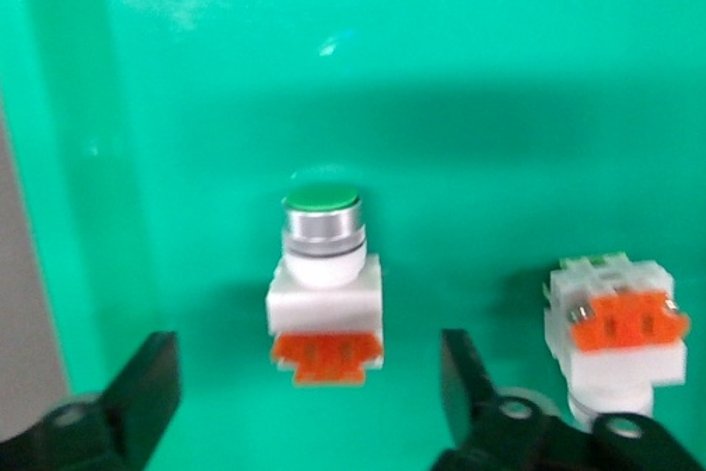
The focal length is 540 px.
In this picture, the green tray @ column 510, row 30 is left of the gripper or right?
[a] right [b] left
a

What's the vertical misalignment between the gripper heading and the green tray, seen in the wrist cam?
[a] 4.2 inches down [b] 4.2 inches up
b

How far ahead of the fingertips is the orange block @ column 327, row 358, measured along the gripper's pointing direction?
0.3 inches

Is the orange block @ column 327, row 358 left or right of the gripper, and by how much?
0.2 inches to the right

The green tray — how far ahead of the fingertips along the approach axis?
0.8 inches

